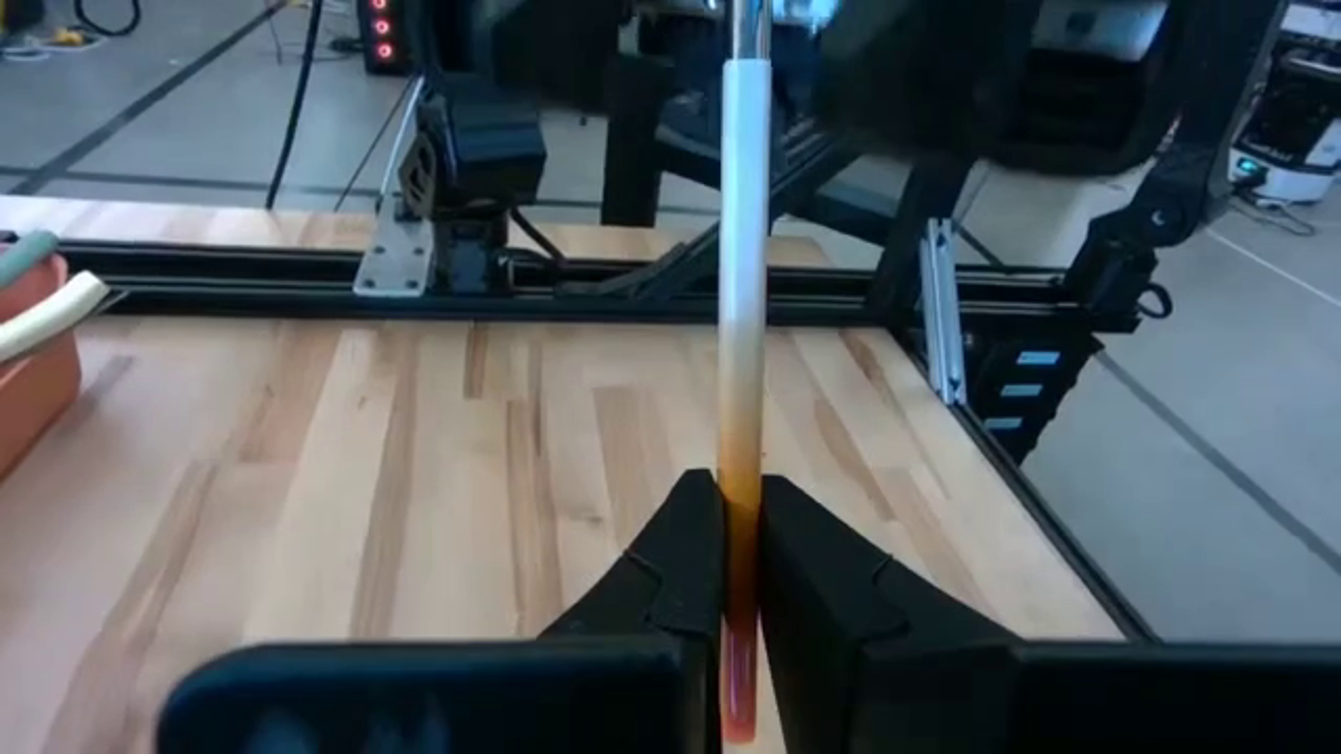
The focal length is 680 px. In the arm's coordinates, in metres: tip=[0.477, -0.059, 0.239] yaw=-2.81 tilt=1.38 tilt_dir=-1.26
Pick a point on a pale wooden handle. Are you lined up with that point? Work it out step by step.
Pale wooden handle: at (746, 250)
Going straight down, the gripper lands at: (738, 501)
Offset right in the image ≈ -0.006 m
Offset up in the image ≈ 0.000 m
Image right, in the arm's axes = (cos(yaw), sin(yaw)) = (cos(-2.81), sin(-2.81)) = (-0.946, -0.326)
Image up, in the arm's axes = (-sin(yaw), cos(yaw)) = (0.326, -0.946)
Move = offset right × image right + offset up × image up = -0.006 × (-0.946, -0.326) + 0.000 × (0.326, -0.946) = (0.006, 0.002) m
Goal = tip + move = (0.477, -0.059) + (0.006, 0.002) = (0.483, -0.057) m
Length of the move = √(0.006² + 0.002²) = 0.006 m
Lined up (within 0.02 m)? 0.006 < 0.02, so yes
